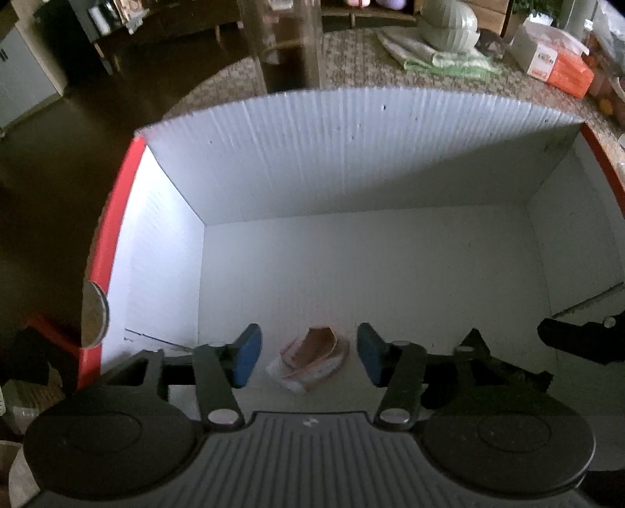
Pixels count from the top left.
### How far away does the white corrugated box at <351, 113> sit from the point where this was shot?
approx. 0.134 meters

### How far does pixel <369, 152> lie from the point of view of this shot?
approx. 0.159 meters

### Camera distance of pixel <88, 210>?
approx. 0.988 meters

